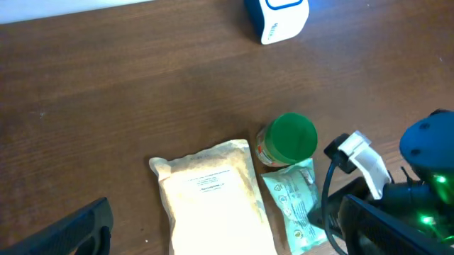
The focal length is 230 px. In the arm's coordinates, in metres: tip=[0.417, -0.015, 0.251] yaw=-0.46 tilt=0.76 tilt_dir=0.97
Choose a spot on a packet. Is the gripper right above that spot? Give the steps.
Packet: pixel (208, 187)
Going straight down, the gripper lands at: (203, 200)
Offset right in the image: about 0.006 m
Offset up in the image: about 0.019 m
Image right, in the arm's axes = (cos(yaw), sin(yaw)) = (cos(-0.46), sin(-0.46)) = (0.896, -0.444)
Image up, in the arm's axes = (-sin(yaw), cos(yaw)) = (0.444, 0.896)
Move = offset right * image right + offset up * image up = 0.006 * (0.896, -0.444) + 0.019 * (0.444, 0.896) = (0.014, 0.014) m
Target = tip + move = (0.417, -0.015) + (0.014, 0.014) = (0.431, -0.001) m
Length of the move = sqrt(0.014^2 + 0.014^2) = 0.01980 m
Lined up (within 0.02 m)? 0.01980 < 0.02, so yes
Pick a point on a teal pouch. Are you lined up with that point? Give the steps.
Teal pouch: pixel (291, 181)
Going straight down, the gripper lands at: (203, 200)
Offset right in the image: about 0.124 m
Offset up in the image: about 0.028 m
Image right, in the arm's axes = (cos(yaw), sin(yaw)) = (cos(-0.46), sin(-0.46)) = (0.896, -0.444)
Image up, in the arm's axes = (-sin(yaw), cos(yaw)) = (0.444, 0.896)
Move = offset right * image right + offset up * image up = 0.124 * (0.896, -0.444) + 0.028 * (0.444, 0.896) = (0.124, -0.030) m
Target = tip + move = (0.417, -0.015) + (0.124, -0.030) = (0.541, -0.045) m
Length of the move = sqrt(0.124^2 + (-0.030)^2) = 0.128 m
Lined up (within 0.02 m)? 0.128 >= 0.02, so no
